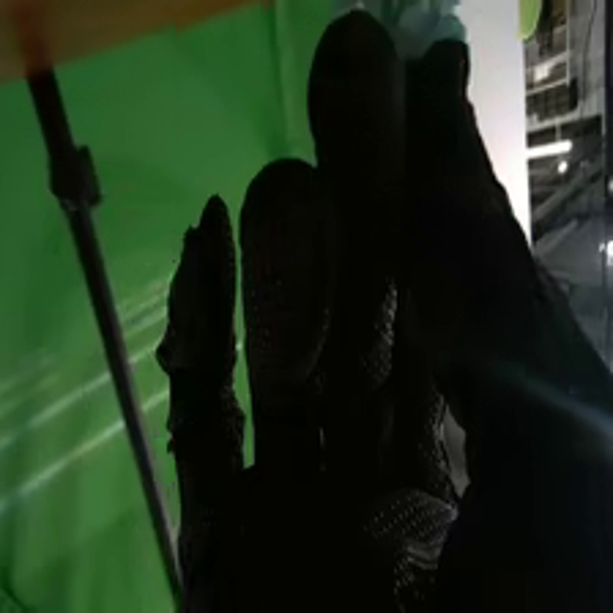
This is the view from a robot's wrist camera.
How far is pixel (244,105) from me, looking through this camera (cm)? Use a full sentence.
Seen from the camera, pixel (244,105) lies at a depth of 123 cm.
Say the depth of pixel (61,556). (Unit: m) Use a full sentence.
Pixel (61,556) lies at roughly 1.10 m from the camera.
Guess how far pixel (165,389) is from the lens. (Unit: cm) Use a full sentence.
Pixel (165,389) appears at a camera distance of 120 cm.
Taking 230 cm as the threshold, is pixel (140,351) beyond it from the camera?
nope
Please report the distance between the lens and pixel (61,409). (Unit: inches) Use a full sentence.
Pixel (61,409) sits 42 in from the camera.
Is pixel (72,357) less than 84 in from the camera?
yep
